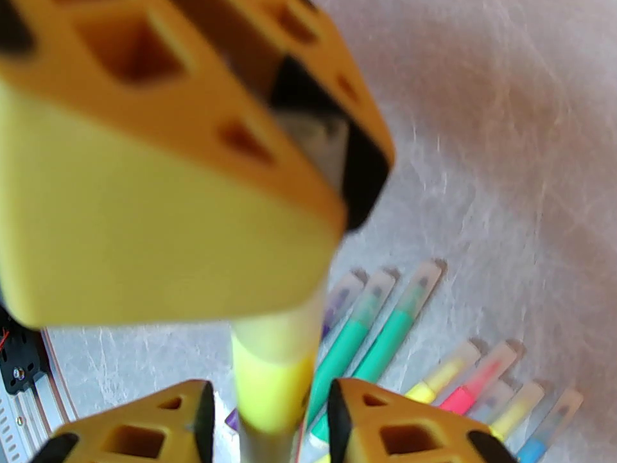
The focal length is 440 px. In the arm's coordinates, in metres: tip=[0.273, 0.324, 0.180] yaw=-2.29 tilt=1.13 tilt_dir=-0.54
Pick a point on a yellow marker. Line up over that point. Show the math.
Yellow marker: pixel (271, 376)
Spot straight below the gripper: (268, 384)
Gap right in the picture ≈ 0.008 m
Gap up in the picture ≈ -0.001 m
Picture right, in the arm's axes = (cos(yaw), sin(yaw)) = (cos(-2.29), sin(-2.29)) = (-0.659, -0.752)
Picture up, in the arm's axes = (-sin(yaw), cos(yaw)) = (0.752, -0.659)
Move = gap right · picture right + gap up · picture up = 0.008 · (-0.659, -0.752) + (-0.001) · (0.752, -0.659) = (-0.006, -0.005) m
New position = tip + move = (0.273, 0.324) + (-0.006, -0.005) = (0.267, 0.319) m
Length of the move = √((-0.006)² + (-0.005)²) = 0.008 m
Lined up to begin with (within 0.02 m)? 0.008 < 0.02, so yes
